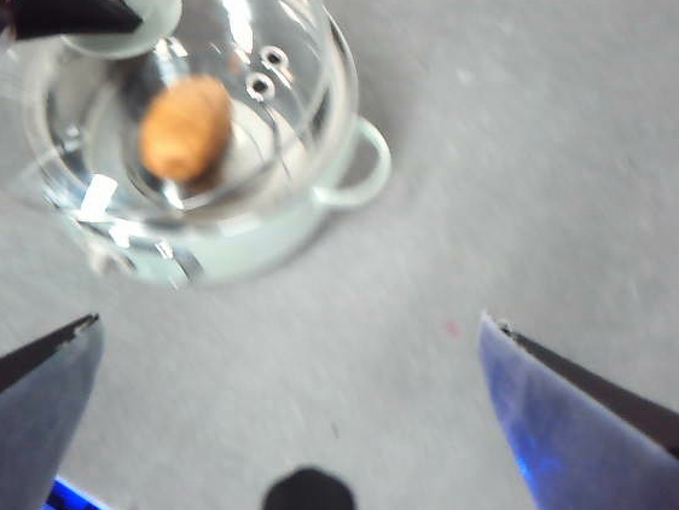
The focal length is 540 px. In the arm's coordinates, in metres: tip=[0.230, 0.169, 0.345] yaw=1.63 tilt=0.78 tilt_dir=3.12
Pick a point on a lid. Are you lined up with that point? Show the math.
Lid: at (292, 21)
Going straight down, the gripper lands at: (264, 419)
Error right in the image ≈ 0.009 m
Error up in the image ≈ 0.288 m
Image right, in the arm's axes = (cos(yaw), sin(yaw)) = (cos(1.63), sin(1.63)) = (-0.059, 0.998)
Image up, in the arm's axes = (-sin(yaw), cos(yaw)) = (-0.998, -0.059)
Move = error right × image right + error up × image up = 0.009 × (-0.059, 0.998) + 0.288 × (-0.998, -0.059) = (-0.288, -0.008) m
Target = tip + move = (0.230, 0.169) + (-0.288, -0.008) = (-0.058, 0.161) m
Length of the move = √((-0.288)² + (-0.008)²) = 0.288 m
Lined up (within 0.02 m)? 0.288 ≥ 0.02, so no
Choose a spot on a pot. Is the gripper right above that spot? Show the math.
Pot: at (317, 208)
Going straight down, the gripper lands at: (264, 419)
Error right in the image ≈ 0.033 m
Error up in the image ≈ 0.145 m
Image right, in the arm's axes = (cos(yaw), sin(yaw)) = (cos(1.63), sin(1.63)) = (-0.059, 0.998)
Image up, in the arm's axes = (-sin(yaw), cos(yaw)) = (-0.998, -0.059)
Move = error right × image right + error up × image up = 0.033 × (-0.059, 0.998) + 0.145 × (-0.998, -0.059) = (-0.147, 0.024) m
Target = tip + move = (0.230, 0.169) + (-0.147, 0.024) = (0.083, 0.193) m
Length of the move = √((-0.147)² + 0.024²) = 0.149 m
Lined up (within 0.02 m)? 0.149 ≥ 0.02, so no
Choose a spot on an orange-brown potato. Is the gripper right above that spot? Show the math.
Orange-brown potato: at (185, 128)
Going straight down, the gripper lands at: (264, 419)
Error right in the image ≈ -0.068 m
Error up in the image ≈ 0.198 m
Image right, in the arm's axes = (cos(yaw), sin(yaw)) = (cos(1.63), sin(1.63)) = (-0.059, 0.998)
Image up, in the arm's axes = (-sin(yaw), cos(yaw)) = (-0.998, -0.059)
Move = error right × image right + error up × image up = -0.068 × (-0.059, 0.998) + 0.198 × (-0.998, -0.059) = (-0.194, -0.080) m
Target = tip + move = (0.230, 0.169) + (-0.194, -0.080) = (0.036, 0.089) m
Length of the move = √((-0.194)² + (-0.080)²) = 0.210 m
Lined up (within 0.02 m)? 0.210 ≥ 0.02, so no
